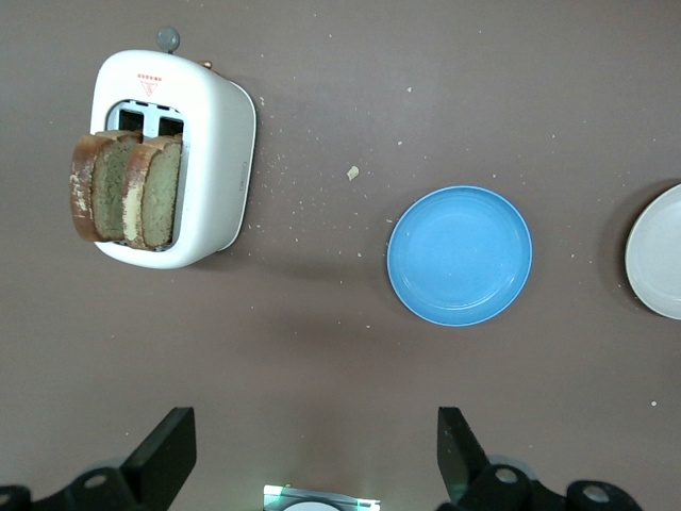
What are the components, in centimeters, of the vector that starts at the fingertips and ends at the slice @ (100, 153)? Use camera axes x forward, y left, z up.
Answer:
(19.8, 20.5, 15.6)
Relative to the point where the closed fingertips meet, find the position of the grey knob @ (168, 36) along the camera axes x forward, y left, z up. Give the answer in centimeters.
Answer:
(24.8, 16.6, 28.7)
